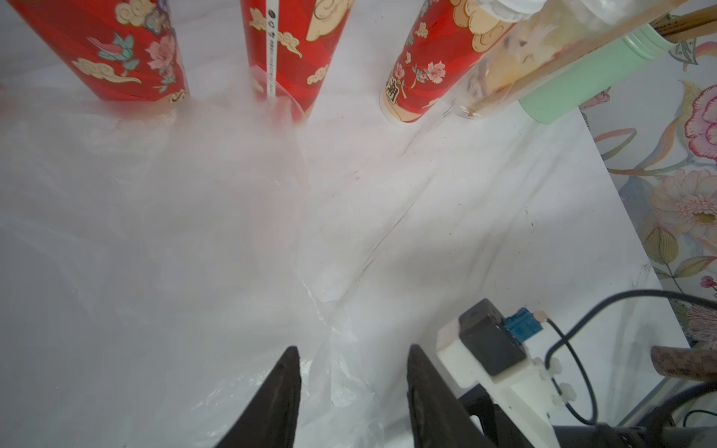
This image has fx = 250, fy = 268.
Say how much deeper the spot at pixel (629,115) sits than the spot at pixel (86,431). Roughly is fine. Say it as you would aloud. Thirty-two centimetres.
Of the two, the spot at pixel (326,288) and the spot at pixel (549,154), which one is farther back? The spot at pixel (549,154).
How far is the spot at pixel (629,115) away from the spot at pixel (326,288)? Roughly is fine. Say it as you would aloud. Sixty-seven centimetres.
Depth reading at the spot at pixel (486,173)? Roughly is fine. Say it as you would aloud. Thirty-seven centimetres.
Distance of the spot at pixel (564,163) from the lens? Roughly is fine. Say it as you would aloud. Forty-four centimetres.
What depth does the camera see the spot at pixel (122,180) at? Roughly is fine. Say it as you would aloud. Twenty-one centimetres.
